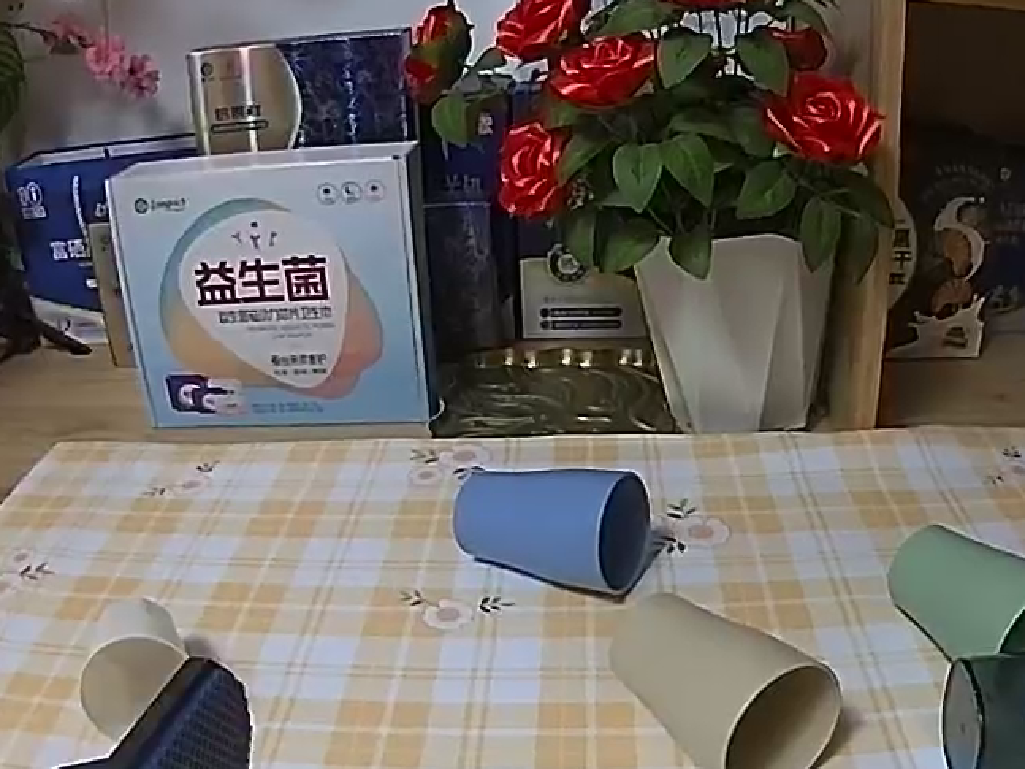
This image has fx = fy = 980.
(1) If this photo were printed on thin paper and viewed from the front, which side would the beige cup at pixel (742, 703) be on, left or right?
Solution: right
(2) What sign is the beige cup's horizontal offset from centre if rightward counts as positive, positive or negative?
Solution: positive
